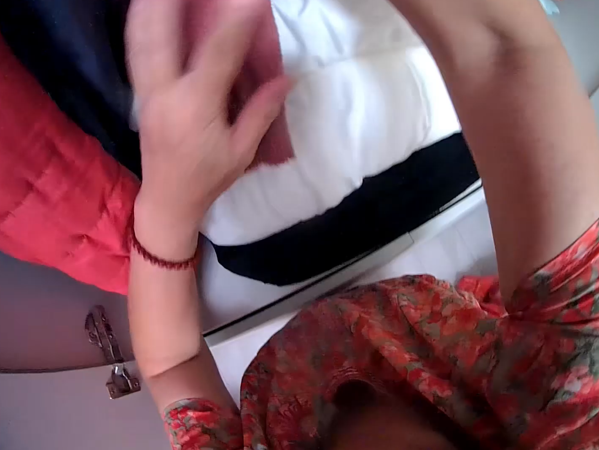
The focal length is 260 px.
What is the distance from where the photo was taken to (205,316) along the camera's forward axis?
0.349 meters

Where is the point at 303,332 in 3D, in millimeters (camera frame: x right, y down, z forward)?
(3, 128, 292)

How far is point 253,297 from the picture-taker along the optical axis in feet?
1.097

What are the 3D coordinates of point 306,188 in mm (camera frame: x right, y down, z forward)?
(7, -37, 261)

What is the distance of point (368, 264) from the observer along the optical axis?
381 mm

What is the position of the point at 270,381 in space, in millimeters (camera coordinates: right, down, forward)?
(-33, 164, 236)

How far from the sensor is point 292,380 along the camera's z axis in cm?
23.0

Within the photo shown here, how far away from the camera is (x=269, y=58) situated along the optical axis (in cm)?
14.7

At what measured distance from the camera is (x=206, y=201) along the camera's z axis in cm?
15.9

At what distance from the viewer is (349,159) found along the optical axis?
0.258 m

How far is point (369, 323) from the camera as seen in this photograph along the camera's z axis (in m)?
0.218

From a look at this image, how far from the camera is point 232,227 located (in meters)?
0.279
